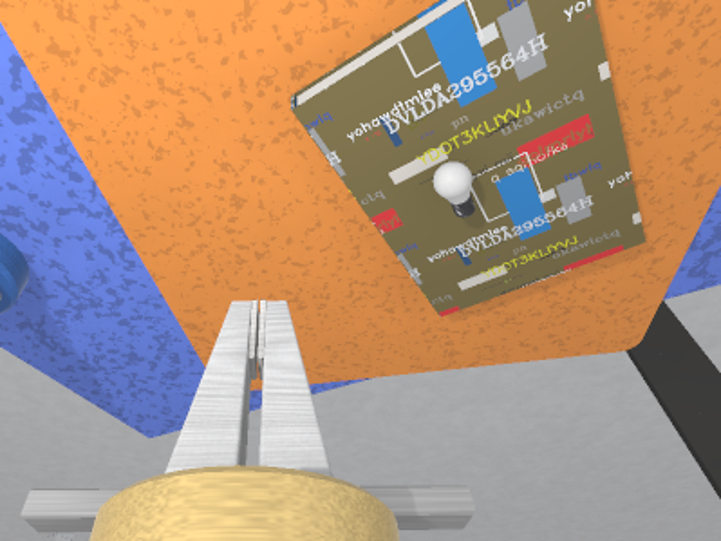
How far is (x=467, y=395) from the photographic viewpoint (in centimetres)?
190.3

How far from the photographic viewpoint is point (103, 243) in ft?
0.998

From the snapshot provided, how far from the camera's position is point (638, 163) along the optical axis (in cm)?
30.9

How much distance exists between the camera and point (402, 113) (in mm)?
241

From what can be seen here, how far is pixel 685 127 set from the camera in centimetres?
29.4

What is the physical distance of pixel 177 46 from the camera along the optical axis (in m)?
0.215

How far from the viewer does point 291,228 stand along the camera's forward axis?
12.32 inches

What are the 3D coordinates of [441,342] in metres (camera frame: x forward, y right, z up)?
(0.429, 0.066, -0.062)

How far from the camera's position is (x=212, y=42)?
0.217 meters
